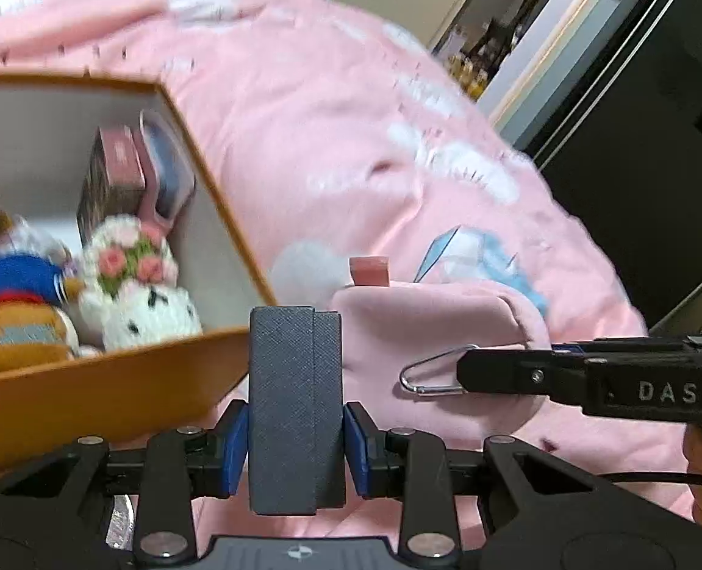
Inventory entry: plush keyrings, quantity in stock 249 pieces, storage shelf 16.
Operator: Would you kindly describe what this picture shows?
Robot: A black gripper holds a dark textured case above a bed with patterned pink bedding, next to a pink pouch with a metal clip and an open box of plush toys, while a second black device reaches in from the right.
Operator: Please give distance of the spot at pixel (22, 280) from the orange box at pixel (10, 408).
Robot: Approx. 96 millimetres
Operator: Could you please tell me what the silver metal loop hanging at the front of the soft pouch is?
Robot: A carabiner clip
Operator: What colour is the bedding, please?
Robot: Pink
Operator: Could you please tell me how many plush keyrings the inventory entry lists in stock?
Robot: The entry lists 249 pieces in stock.
